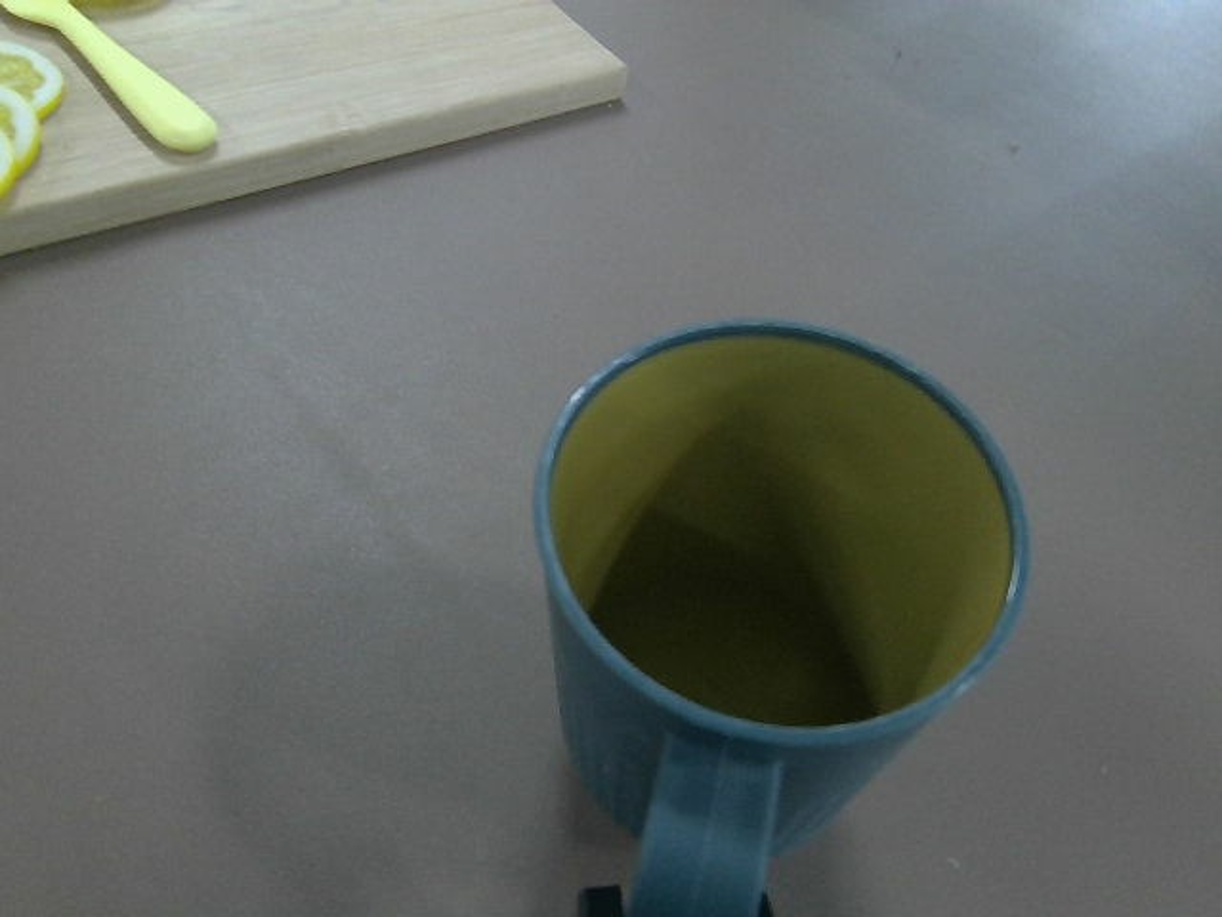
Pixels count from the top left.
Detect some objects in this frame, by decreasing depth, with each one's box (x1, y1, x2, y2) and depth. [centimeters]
wooden cutting board: [0, 0, 626, 256], 35.9 cm
lemon slice: [0, 40, 65, 118], 32.6 cm
yellow plastic utensil: [0, 0, 218, 153], 32.3 cm
lemon slice: [0, 86, 40, 176], 30.1 cm
lemon slice: [0, 132, 17, 199], 28.8 cm

